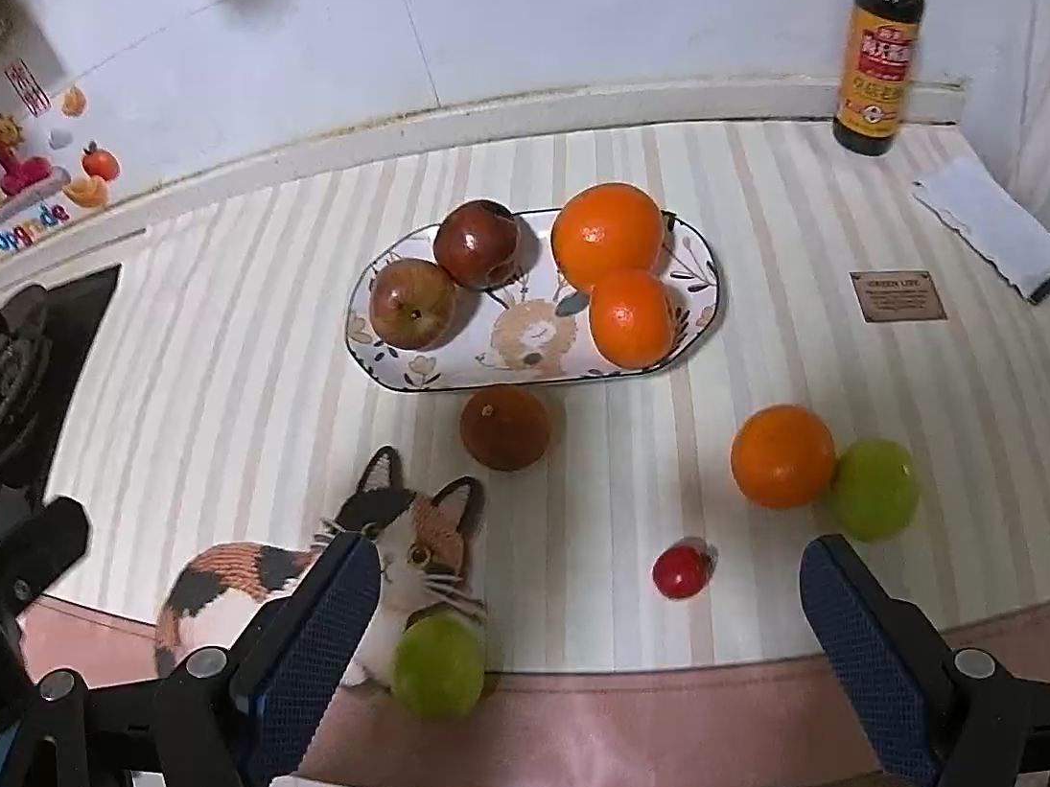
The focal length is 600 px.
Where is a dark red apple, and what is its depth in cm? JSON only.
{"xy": [412, 296], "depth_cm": 38.5}
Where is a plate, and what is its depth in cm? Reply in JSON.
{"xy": [525, 331], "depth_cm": 43.0}
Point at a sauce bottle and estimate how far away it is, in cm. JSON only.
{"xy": [887, 2], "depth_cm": 36.6}
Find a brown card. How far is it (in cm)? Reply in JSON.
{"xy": [887, 296], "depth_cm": 42.1}
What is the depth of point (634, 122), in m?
0.55
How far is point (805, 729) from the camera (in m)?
0.28
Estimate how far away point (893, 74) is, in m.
0.42
